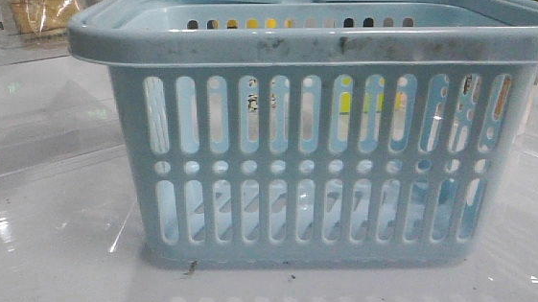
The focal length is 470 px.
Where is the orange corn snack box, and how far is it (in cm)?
(501, 103), 29.4 cm
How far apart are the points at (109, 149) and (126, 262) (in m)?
0.212
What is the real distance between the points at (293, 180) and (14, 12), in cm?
42.1
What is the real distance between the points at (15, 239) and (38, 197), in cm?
6.8
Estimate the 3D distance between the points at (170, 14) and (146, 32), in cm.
21.1
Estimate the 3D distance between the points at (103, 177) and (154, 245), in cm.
16.7
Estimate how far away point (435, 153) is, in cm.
30.7
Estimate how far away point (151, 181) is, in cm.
31.7
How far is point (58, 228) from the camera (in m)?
0.403
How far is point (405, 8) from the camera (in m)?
0.458
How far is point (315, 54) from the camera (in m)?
0.255
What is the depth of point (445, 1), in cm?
44.2
